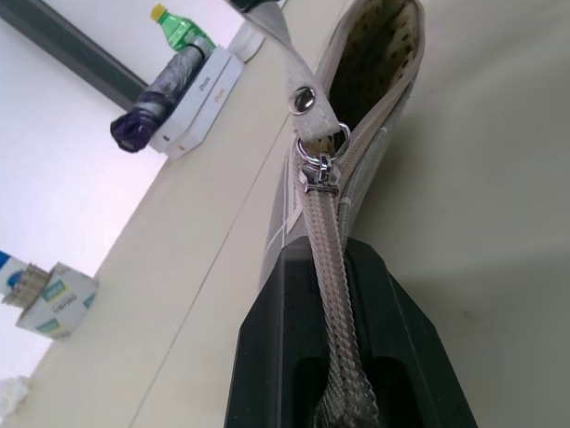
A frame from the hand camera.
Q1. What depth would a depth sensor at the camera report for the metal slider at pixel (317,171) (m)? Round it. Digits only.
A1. 0.08

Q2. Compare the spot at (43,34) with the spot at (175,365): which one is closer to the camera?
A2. spot at (175,365)

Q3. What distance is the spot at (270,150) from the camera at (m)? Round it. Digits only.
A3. 0.32

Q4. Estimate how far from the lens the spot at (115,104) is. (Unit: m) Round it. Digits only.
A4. 0.91

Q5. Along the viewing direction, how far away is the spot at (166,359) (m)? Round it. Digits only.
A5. 0.25

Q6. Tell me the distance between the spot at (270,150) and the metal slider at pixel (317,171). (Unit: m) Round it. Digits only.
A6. 0.24

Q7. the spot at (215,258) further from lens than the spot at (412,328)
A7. Yep.

